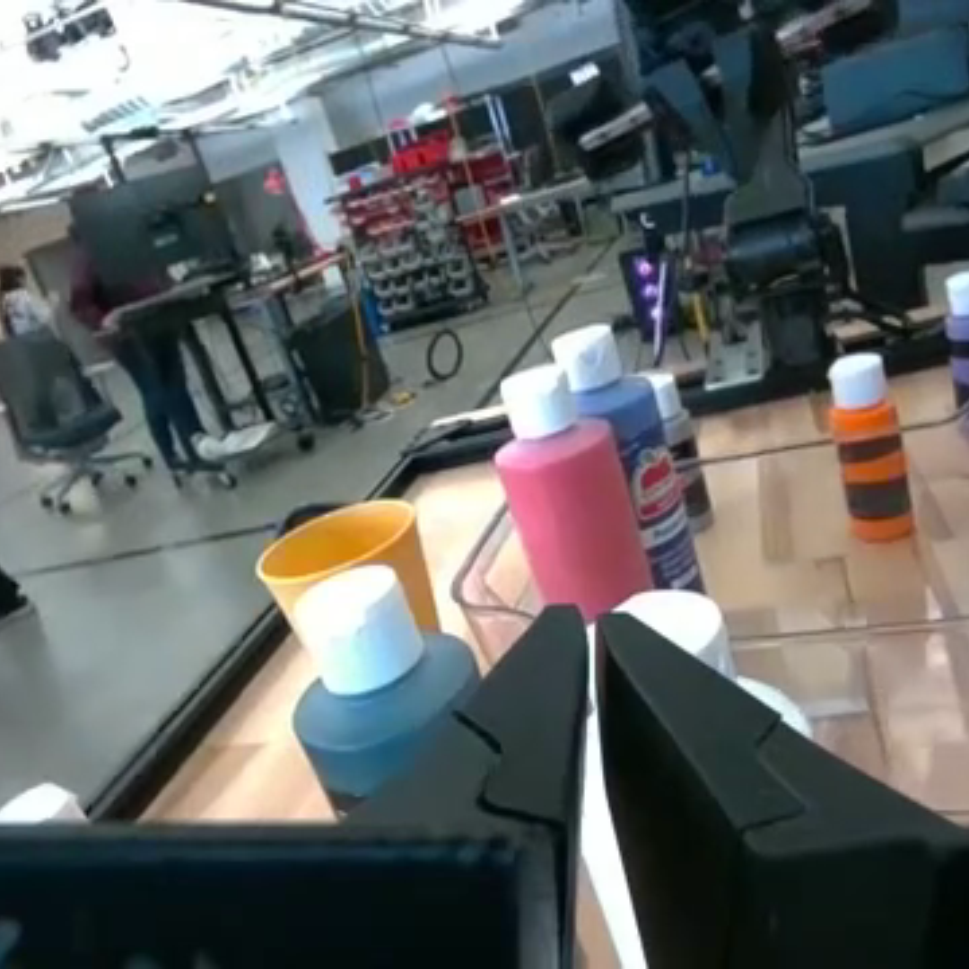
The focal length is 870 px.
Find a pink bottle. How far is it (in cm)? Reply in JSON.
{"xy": [563, 480], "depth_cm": 34.5}
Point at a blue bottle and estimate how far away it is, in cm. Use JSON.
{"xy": [612, 394], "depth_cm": 39.8}
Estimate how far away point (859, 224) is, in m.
0.983
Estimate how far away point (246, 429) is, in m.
3.651
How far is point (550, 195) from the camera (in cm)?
421.0
